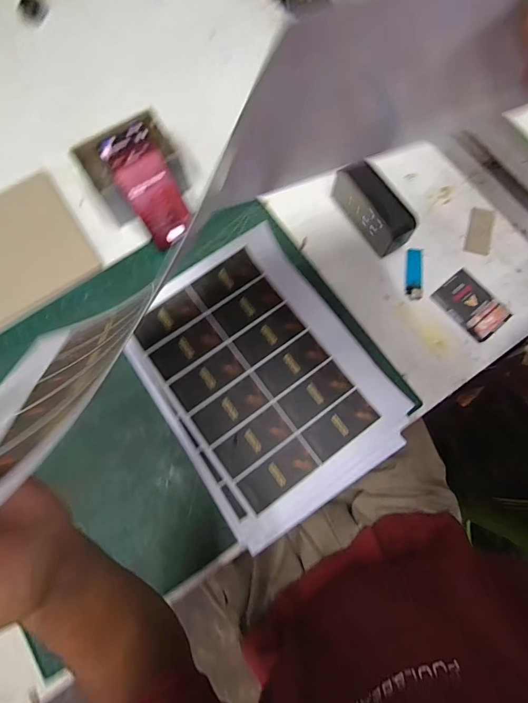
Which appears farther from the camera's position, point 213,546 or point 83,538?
point 213,546

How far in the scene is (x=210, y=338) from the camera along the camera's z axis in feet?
1.601

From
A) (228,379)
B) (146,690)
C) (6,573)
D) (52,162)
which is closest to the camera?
(6,573)

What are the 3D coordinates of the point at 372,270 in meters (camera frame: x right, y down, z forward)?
(0.166, -0.124, 0.570)

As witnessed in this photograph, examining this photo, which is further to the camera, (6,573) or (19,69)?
(19,69)

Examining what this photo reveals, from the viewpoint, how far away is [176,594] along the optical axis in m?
0.464

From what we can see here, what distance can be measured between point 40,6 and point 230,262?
688mm

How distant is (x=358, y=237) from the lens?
1.925 ft

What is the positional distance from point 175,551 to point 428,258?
557mm

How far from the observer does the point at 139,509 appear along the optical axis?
0.493 meters

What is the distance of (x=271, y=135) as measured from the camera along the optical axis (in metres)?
0.523

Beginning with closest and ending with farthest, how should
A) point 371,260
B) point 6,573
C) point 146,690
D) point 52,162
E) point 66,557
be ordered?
1. point 6,573
2. point 66,557
3. point 146,690
4. point 371,260
5. point 52,162

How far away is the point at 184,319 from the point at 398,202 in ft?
1.126

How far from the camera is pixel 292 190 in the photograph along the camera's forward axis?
0.614 m

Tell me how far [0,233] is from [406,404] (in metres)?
0.656

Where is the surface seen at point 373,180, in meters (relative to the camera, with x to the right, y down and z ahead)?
(0.157, -0.245, 0.534)

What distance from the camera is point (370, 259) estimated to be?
57.7 centimetres

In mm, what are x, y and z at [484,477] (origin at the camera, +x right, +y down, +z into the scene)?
(617, 354, 1045)

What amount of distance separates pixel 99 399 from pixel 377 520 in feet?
1.443

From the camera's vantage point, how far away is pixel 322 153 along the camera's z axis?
1.750ft

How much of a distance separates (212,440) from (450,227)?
1.617 ft

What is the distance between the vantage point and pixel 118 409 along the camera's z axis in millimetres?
518

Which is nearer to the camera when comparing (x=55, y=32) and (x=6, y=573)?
(x=6, y=573)
